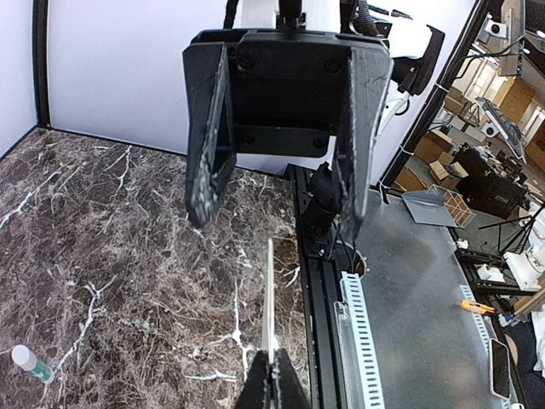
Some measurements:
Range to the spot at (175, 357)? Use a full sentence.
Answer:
The spot at (175, 357) sits 13.7 inches from the camera.
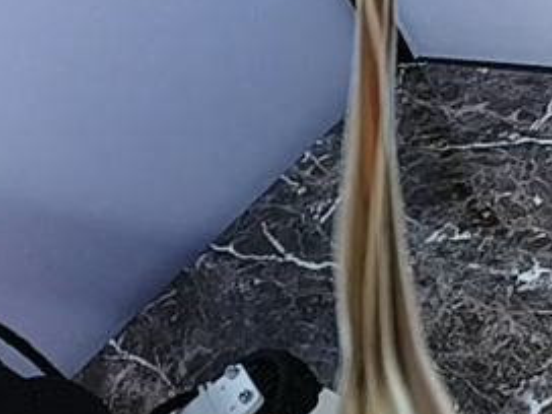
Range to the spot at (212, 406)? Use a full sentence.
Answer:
The spot at (212, 406) sits 13.2 inches from the camera.
